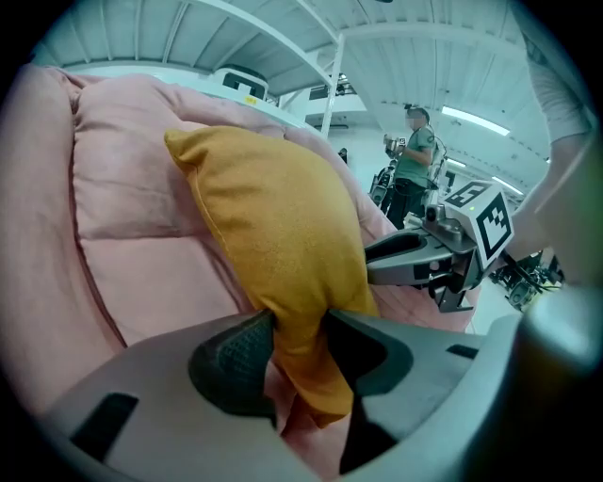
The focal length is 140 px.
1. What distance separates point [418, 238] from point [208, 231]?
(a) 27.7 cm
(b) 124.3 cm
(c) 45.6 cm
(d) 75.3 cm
a
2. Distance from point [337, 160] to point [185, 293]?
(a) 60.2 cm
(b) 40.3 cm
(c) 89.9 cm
b
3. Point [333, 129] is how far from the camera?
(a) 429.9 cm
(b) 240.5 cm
a
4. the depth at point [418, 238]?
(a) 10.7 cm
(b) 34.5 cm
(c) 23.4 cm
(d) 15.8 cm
d
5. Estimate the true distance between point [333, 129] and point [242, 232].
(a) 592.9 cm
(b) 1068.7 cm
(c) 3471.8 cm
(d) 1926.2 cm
a
